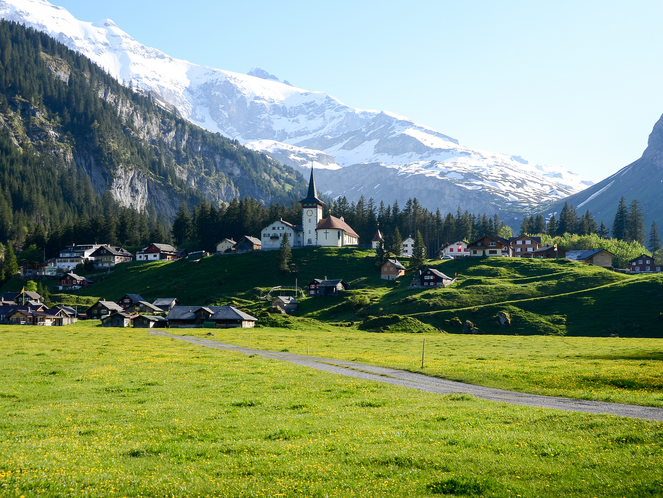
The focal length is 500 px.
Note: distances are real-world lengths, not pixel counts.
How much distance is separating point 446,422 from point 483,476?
6345 millimetres

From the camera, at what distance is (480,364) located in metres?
42.9

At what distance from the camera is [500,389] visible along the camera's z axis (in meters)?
29.8

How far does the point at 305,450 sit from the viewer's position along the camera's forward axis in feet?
49.5

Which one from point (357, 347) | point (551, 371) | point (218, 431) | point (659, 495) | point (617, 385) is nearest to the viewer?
point (659, 495)

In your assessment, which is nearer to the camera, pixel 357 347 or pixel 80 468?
pixel 80 468

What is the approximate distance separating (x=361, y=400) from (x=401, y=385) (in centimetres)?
686

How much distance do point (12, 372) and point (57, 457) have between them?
2522 centimetres

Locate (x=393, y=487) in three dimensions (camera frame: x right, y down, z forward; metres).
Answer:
(1.50, 5.77, 12.06)

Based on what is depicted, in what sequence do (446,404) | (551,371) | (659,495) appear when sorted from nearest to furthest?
(659,495) → (446,404) → (551,371)

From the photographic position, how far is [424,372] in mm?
36722

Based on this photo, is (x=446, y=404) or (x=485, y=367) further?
(x=485, y=367)

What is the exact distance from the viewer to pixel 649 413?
20797mm

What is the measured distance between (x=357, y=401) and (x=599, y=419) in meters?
10.3

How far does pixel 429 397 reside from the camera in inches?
1009

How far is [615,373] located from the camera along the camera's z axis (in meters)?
34.3

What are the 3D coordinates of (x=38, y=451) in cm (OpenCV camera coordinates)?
(-874, 605, 1503)

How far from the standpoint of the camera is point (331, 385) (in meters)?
29.2

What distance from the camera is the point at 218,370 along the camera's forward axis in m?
36.9

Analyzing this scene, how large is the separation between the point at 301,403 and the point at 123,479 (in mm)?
11586

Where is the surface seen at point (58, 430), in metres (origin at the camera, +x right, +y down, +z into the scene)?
(-9.82, 6.56, 18.14)

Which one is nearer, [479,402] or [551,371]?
[479,402]

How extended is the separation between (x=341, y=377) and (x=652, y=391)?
18191mm
